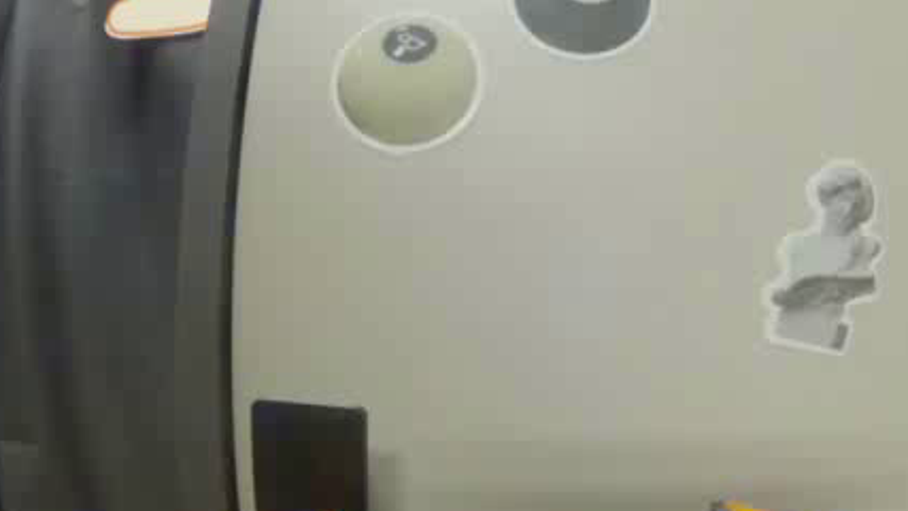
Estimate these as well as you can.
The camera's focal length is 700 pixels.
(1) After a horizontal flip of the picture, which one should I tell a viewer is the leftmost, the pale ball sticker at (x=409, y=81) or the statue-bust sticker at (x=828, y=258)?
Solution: the statue-bust sticker
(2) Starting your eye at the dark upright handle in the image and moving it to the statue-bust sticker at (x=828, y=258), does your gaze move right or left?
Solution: right
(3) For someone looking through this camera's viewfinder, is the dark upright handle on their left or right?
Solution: left
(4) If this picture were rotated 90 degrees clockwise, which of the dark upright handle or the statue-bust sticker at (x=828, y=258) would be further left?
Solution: the dark upright handle
